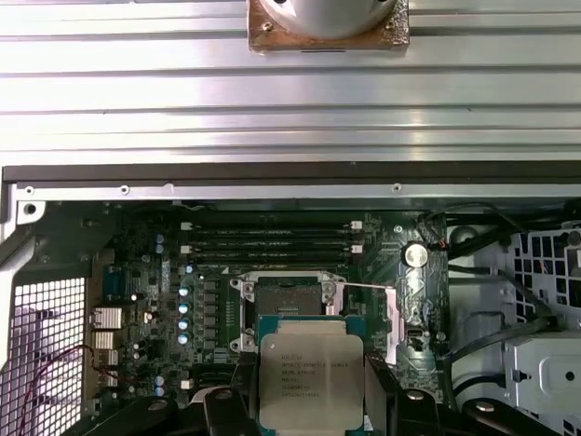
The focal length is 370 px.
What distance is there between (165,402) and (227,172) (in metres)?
0.112

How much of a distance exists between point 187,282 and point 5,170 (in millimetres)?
173

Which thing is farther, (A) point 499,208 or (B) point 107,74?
(B) point 107,74

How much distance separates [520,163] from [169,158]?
0.298m

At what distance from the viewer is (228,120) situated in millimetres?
364

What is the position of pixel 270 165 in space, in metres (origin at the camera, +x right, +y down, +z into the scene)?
(-0.010, -0.026, 0.184)

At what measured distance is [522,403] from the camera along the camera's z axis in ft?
0.782

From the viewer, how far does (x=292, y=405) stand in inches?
5.66

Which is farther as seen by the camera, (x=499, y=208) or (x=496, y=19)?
(x=496, y=19)

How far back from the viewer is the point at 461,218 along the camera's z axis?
0.345 m

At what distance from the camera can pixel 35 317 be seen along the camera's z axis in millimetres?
239

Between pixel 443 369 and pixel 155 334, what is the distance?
25.6 cm

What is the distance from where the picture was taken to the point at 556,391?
0.238m

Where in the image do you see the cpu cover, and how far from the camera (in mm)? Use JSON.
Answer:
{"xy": [393, 323], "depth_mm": 276}

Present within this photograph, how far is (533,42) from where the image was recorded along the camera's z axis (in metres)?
0.362

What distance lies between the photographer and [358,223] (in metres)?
0.316

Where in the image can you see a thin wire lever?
[364, 285]

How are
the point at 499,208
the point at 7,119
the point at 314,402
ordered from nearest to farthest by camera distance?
the point at 314,402
the point at 499,208
the point at 7,119

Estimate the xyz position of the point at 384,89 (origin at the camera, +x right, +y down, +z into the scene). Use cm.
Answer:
(9.2, -12.6, 36.3)
